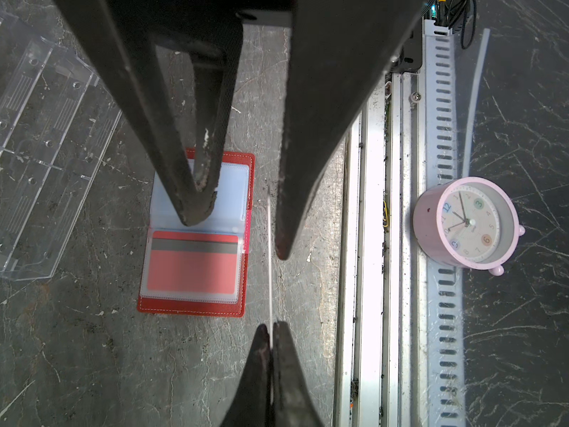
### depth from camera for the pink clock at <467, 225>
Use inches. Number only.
9.8

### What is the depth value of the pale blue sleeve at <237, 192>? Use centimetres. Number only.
24.8

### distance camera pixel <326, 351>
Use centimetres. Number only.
25.1

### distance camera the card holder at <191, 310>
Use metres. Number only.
0.234

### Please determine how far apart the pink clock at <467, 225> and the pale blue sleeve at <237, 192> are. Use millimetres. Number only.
234

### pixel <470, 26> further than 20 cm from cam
Yes

